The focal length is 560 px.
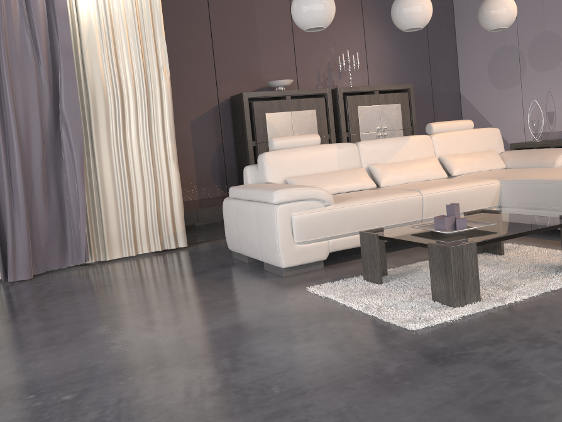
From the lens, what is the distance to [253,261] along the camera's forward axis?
3910 millimetres

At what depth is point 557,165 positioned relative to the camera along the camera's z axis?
4.33m

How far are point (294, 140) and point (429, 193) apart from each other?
3.51 feet

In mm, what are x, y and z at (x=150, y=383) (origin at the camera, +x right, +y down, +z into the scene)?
(-460, 607, 1997)

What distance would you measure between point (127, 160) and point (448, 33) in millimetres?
4923

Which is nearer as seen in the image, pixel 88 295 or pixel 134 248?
pixel 88 295

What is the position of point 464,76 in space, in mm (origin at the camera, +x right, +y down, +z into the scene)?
(2462, -1797, 7384)

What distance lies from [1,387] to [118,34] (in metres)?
3.11

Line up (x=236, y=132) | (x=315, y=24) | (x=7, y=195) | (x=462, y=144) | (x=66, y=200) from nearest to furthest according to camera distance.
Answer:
1. (x=315, y=24)
2. (x=7, y=195)
3. (x=66, y=200)
4. (x=462, y=144)
5. (x=236, y=132)

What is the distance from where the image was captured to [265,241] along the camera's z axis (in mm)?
3463

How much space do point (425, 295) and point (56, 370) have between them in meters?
1.65

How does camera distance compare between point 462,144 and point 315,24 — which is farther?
point 462,144

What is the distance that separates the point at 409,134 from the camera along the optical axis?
666cm

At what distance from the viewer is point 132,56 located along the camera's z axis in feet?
14.7

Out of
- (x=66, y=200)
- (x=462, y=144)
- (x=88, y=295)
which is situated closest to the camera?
(x=88, y=295)

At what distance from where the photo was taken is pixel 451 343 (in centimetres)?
209

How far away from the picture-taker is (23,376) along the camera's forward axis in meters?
2.19

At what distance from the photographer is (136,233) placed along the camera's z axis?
4.59 m

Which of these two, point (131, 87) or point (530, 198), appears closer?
point (530, 198)

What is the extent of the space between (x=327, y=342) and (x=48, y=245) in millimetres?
2776

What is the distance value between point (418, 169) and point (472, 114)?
136 inches

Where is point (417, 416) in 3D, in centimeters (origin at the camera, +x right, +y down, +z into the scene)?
(38, 57, 159)

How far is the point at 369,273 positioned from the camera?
3019 mm
